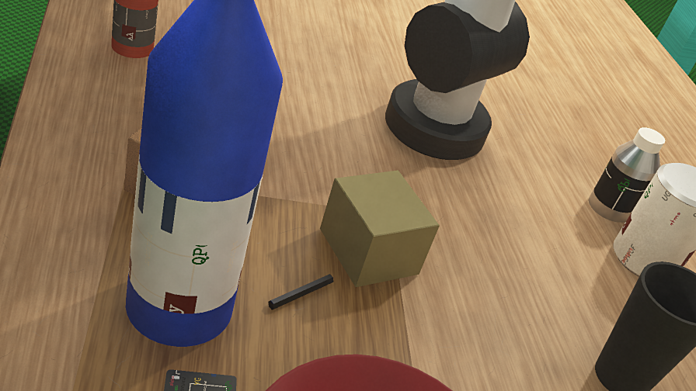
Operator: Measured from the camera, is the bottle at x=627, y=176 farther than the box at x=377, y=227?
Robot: Yep
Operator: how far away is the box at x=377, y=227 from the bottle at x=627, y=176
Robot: Approximately 33.5 centimetres
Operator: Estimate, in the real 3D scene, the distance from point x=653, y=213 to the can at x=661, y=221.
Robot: Approximately 1.1 centimetres
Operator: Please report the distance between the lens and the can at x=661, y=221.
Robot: Approximately 79.9 centimetres
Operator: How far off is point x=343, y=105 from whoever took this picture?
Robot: Approximately 96.3 centimetres
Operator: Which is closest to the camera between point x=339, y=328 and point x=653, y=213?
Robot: Point x=339, y=328
